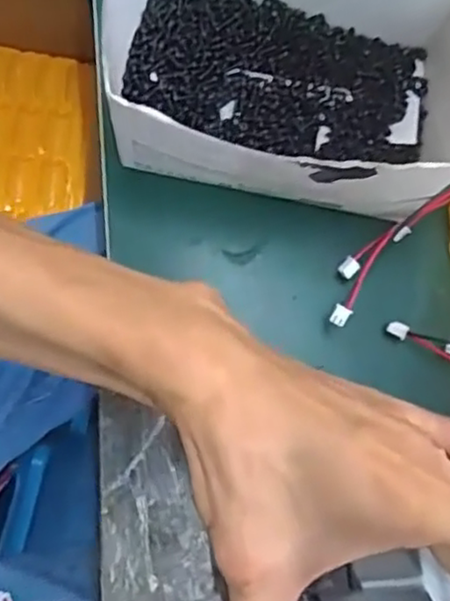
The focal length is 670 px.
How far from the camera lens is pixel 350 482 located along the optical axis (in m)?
0.226

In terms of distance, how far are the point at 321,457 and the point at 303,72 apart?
0.183 m

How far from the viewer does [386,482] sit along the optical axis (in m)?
0.224

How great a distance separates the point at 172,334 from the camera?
0.238 meters

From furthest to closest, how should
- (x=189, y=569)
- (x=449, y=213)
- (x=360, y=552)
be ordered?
(x=449, y=213) > (x=189, y=569) > (x=360, y=552)

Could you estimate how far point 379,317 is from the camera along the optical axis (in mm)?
320

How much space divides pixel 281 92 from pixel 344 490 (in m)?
0.183

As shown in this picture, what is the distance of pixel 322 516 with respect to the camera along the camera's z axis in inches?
8.93

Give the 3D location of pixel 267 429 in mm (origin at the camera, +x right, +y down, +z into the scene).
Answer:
(14, 42, 231)

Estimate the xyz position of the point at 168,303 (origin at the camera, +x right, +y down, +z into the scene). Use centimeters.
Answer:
(-2.1, 0.0, 24.6)

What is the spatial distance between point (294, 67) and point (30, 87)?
747mm

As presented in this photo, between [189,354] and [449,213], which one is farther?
[449,213]

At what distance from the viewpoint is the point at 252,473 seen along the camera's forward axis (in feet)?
0.746

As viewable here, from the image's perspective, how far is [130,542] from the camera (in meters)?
0.282

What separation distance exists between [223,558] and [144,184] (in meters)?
0.171

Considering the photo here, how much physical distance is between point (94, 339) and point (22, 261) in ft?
0.129

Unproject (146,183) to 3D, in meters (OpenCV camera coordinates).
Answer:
(-0.039, -0.057, 0.321)

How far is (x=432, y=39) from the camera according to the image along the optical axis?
0.319m

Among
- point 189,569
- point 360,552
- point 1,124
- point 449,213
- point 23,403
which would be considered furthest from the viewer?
point 1,124

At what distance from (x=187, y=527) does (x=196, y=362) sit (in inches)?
3.39

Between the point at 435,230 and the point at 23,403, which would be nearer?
the point at 435,230

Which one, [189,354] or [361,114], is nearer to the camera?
[189,354]

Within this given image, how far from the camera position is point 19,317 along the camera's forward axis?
0.235 meters
